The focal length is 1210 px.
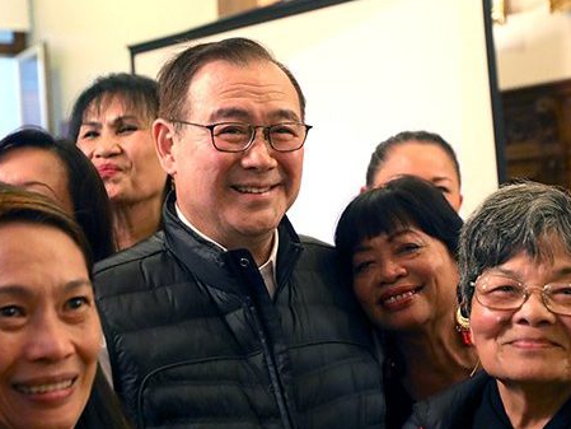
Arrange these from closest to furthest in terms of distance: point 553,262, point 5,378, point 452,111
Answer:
point 5,378 → point 553,262 → point 452,111

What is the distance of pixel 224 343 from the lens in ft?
6.97

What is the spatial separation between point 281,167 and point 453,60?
2.69 meters

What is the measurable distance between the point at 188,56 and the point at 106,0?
649 cm

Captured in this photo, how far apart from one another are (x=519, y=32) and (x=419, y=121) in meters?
0.67

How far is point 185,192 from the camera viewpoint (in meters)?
2.31

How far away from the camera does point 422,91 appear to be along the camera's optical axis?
498 centimetres

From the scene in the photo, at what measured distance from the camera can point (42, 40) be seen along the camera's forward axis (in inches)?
375

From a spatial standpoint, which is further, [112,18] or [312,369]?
[112,18]

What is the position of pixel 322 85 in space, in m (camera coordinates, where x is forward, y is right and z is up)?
(5.54, 0.17, 0.59)

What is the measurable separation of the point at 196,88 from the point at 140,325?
1.61 ft

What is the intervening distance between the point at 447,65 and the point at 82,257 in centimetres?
337

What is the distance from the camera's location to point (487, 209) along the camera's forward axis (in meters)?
2.09

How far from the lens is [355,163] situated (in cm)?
534

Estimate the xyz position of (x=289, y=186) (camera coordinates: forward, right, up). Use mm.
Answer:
(2295, 7, 53)

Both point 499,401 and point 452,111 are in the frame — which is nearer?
point 499,401

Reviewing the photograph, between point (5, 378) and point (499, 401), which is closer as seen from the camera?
point (5, 378)

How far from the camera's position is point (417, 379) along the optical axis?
7.87ft

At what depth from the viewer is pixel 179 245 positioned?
2219mm

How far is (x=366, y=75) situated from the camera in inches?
208

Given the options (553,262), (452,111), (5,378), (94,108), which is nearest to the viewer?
(5,378)

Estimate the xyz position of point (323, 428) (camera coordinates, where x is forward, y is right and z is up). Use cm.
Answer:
(211, 7, -37)

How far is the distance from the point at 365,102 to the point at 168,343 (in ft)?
10.9
